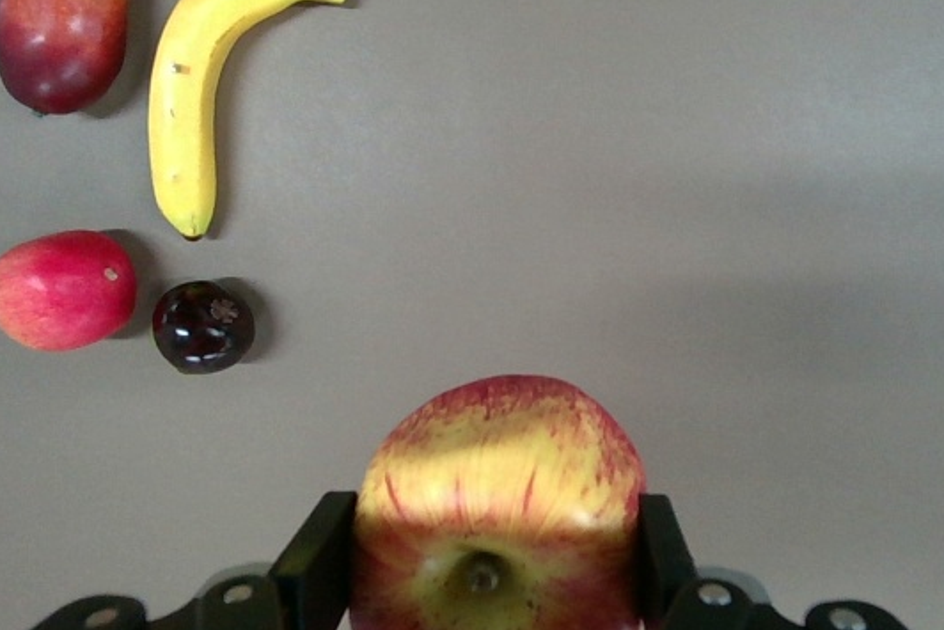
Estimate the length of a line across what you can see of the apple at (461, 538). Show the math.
Actual span ≈ 5.7 cm
Edges: (354, 535), (636, 545)
Span in pixels = √((636 − 354)² + (545 − 535)²) = 282 px
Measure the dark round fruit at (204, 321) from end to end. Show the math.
Actual span ≈ 5.9 cm
Edges: (204, 281), (204, 373)
Span in pixels = 373 − 281 = 92 px
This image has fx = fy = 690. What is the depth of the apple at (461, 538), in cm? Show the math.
Distance from the camera = focal length × actual span / span in pixels = 690 × 5.7 / 282 = 13.9 cm
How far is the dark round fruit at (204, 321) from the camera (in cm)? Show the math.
Distance from the camera = focal length × actual span / span in pixels = 690 × 5.9 / 92 = 44.3 cm
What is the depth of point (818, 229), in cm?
47.2
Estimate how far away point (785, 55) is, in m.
0.450
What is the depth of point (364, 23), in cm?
44.3
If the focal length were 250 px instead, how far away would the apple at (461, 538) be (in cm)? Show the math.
Distance from the camera = focal length × actual span / span in pixels = 250 × 5.7 / 282 = 5.1 cm
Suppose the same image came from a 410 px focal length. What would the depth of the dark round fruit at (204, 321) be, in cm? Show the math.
Distance from the camera = focal length × actual span / span in pixels = 410 × 5.9 / 92 = 26.3 cm
